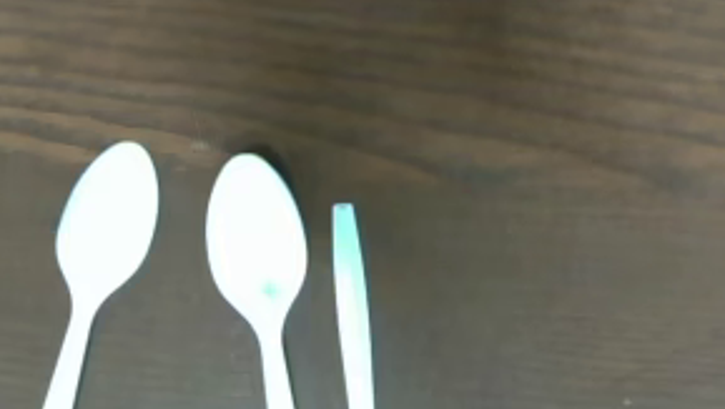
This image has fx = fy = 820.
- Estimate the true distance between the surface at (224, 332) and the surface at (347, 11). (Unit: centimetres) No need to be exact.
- 14 cm
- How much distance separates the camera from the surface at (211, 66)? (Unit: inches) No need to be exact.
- 13 in
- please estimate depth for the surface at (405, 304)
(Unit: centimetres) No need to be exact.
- 32 cm
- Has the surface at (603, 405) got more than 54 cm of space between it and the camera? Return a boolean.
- false
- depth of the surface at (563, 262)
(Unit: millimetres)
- 325 mm
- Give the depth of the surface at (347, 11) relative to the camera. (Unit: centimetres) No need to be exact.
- 35 cm
